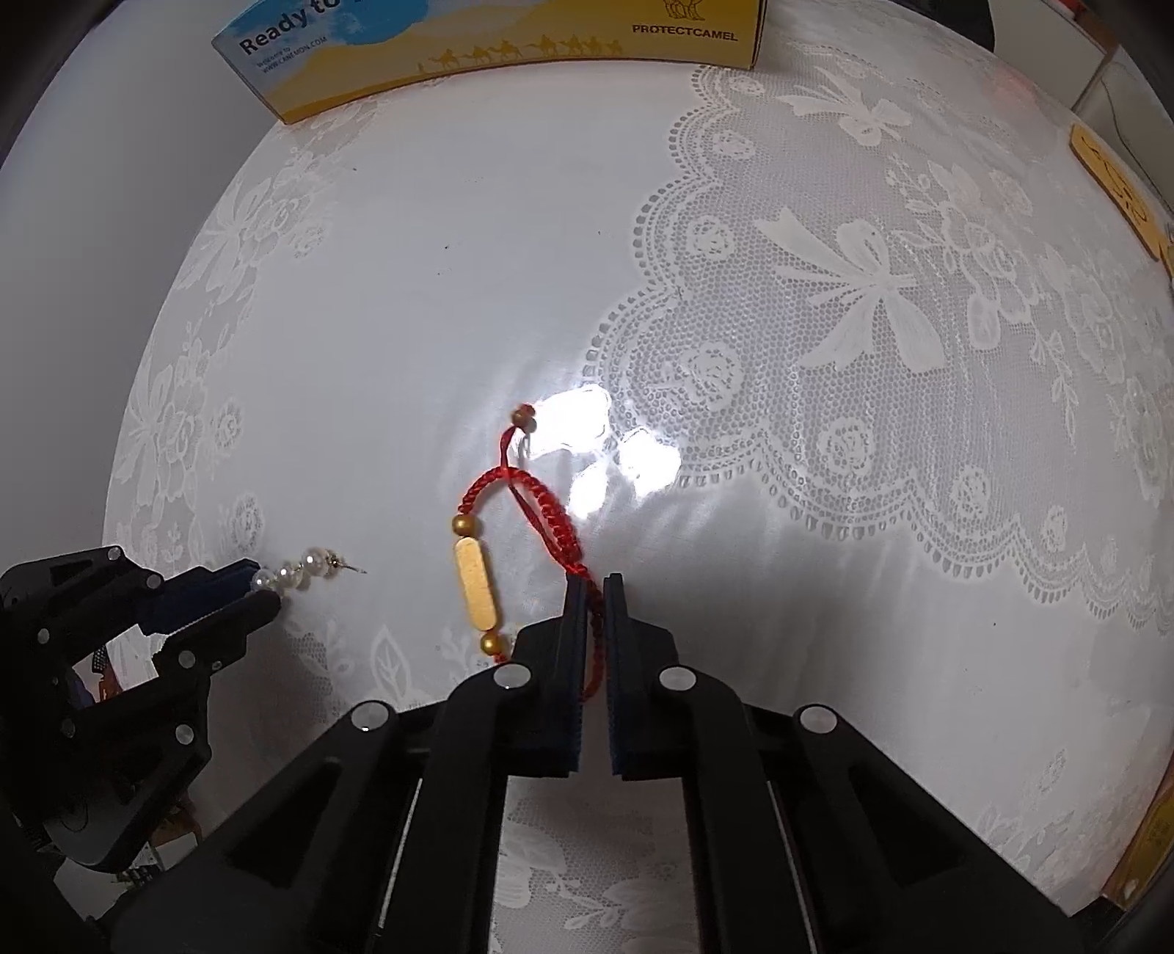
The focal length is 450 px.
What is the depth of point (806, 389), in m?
0.134
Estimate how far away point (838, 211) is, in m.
0.141
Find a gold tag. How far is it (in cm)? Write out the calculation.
Position in the image: (470, 561)
Endpoints: (464, 537), (487, 631)
Span in the image = sqrt((487 - 464)^2 + (631 - 537)^2) = 97 px
Actual span ≈ 3.0 cm
Depth = focal length * actual span / span in the image = 450 * 3.0 / 97 = 13.9 cm
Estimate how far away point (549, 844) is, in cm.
12.1
